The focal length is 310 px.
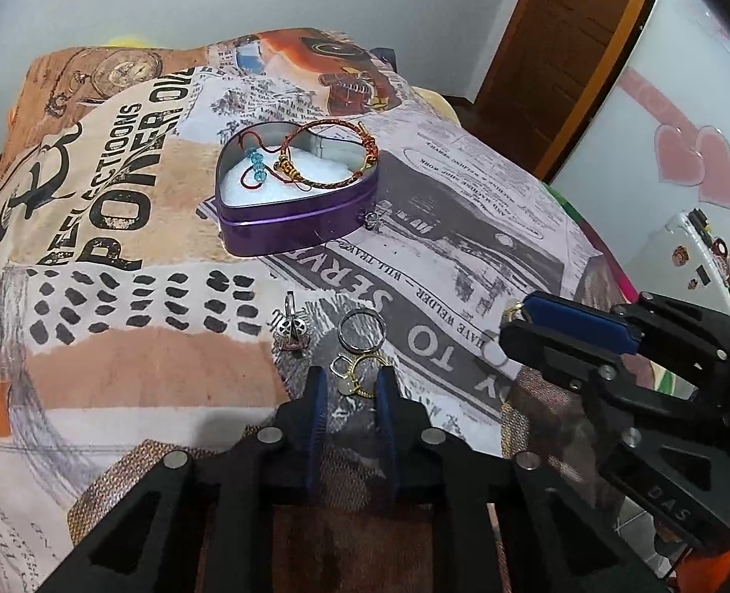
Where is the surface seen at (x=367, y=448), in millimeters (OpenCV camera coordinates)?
(1, 59, 112)

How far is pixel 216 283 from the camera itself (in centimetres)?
14.3

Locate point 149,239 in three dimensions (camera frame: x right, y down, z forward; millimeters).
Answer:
(-122, -33, 146)

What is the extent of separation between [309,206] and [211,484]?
0.129 m

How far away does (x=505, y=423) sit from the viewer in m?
0.124

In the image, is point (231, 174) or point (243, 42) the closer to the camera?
point (231, 174)

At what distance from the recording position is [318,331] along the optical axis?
0.141m

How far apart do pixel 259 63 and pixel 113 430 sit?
603 millimetres

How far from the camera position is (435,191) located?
21.7cm

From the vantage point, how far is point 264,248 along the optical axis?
160 mm

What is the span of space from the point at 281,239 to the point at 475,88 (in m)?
2.252

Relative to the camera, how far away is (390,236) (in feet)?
0.598

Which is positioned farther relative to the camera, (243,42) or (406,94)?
(243,42)

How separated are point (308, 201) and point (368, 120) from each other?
7.06 inches

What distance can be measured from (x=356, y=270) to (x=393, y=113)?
9.51 inches

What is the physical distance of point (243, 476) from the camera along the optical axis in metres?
0.060

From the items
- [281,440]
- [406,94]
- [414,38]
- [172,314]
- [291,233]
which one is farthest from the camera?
[414,38]

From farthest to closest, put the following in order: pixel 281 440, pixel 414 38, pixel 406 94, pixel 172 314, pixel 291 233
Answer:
pixel 414 38, pixel 406 94, pixel 291 233, pixel 172 314, pixel 281 440

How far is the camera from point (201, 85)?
22.8 cm

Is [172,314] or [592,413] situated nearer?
[592,413]

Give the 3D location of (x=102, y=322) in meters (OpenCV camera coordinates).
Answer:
(-0.112, 0.011, 0.099)

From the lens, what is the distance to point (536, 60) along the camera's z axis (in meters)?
1.233

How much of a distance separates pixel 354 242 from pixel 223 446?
127 millimetres
